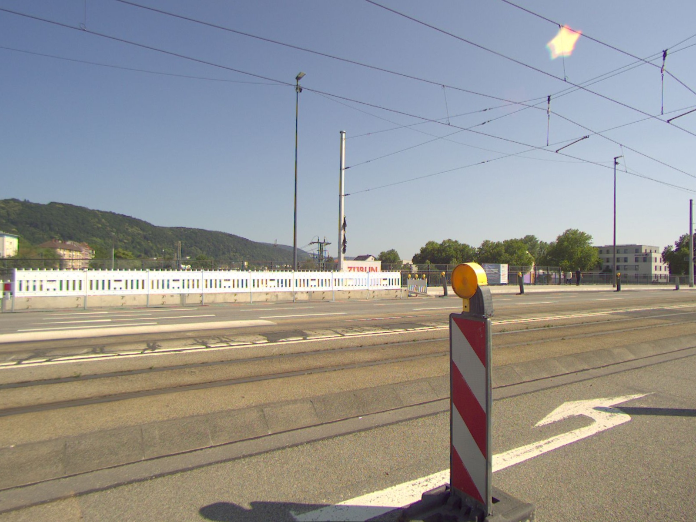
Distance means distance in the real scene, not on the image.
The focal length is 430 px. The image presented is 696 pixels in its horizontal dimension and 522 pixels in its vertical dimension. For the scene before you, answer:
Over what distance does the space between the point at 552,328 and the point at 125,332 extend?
27.6 ft

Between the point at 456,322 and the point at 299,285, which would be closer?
the point at 456,322

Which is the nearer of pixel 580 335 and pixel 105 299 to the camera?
pixel 580 335

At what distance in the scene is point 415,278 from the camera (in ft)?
87.6

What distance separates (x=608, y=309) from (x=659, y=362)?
6.66 meters

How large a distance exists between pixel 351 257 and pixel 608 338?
969 inches

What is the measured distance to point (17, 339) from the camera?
7.02 meters

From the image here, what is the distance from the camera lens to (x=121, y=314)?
12.8 metres

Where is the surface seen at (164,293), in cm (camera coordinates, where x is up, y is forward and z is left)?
(-128, 1744, 757)

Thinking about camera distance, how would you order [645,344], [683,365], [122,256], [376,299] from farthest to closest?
[122,256]
[376,299]
[645,344]
[683,365]

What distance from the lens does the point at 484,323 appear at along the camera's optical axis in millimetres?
9534

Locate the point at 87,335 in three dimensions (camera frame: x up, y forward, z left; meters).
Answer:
(-1.28, 7.58, 4.67)

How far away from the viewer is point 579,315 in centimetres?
1124

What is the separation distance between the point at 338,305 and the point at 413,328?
26.0ft

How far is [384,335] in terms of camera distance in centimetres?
792

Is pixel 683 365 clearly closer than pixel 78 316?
Yes

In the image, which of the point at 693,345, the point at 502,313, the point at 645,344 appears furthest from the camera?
the point at 502,313

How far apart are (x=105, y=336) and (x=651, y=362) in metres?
8.90

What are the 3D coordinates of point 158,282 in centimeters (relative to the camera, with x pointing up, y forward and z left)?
(-87, 1750, 784)

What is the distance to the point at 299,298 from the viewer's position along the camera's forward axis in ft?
67.9

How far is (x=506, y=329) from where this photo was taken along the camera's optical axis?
28.3ft

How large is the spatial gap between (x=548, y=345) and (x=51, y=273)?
16.5 metres

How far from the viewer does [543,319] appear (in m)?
10.4
